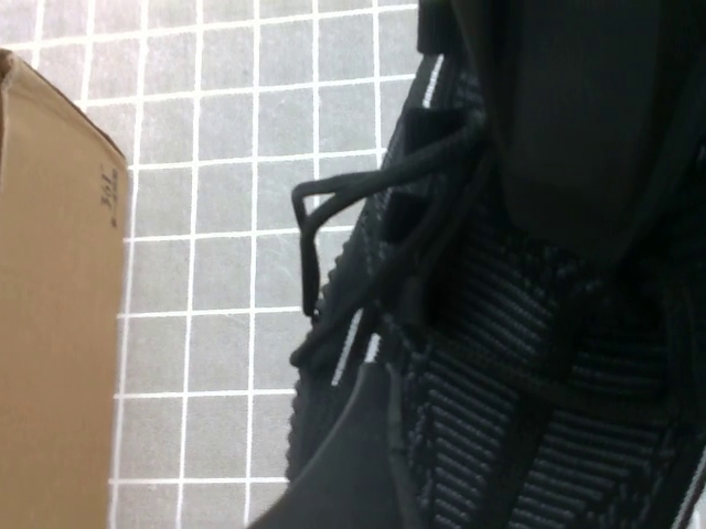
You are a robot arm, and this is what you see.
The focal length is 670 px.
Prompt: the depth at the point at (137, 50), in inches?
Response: The camera is 17.6 inches from the point at (137, 50).

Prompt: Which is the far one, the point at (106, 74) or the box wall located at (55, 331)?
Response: Looks like the point at (106, 74).

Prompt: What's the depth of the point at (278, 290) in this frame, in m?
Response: 0.396 meters.

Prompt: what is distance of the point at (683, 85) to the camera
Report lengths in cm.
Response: Somewhere near 8.6 centimeters.

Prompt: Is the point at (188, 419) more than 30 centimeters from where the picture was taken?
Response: yes

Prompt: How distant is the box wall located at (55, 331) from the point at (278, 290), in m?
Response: Close to 0.122 meters.

